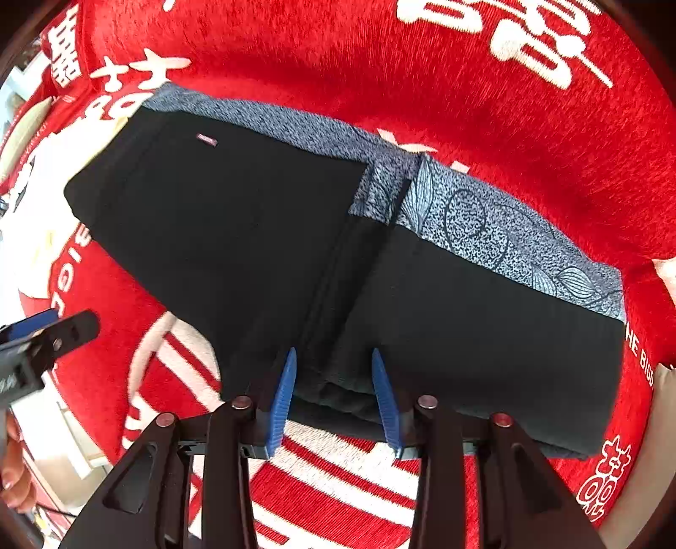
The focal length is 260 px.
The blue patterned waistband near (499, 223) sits 146 millimetres from the camera.
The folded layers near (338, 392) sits 131 millimetres from the camera.
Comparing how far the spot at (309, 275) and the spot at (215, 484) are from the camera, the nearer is the spot at (215, 484).
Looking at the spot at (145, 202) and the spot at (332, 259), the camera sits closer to the spot at (332, 259).
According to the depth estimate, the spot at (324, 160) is 175 millimetres from the camera.
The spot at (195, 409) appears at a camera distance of 152 millimetres.
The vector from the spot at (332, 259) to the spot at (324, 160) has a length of 81 millimetres.
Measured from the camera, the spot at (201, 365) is 163 millimetres away.
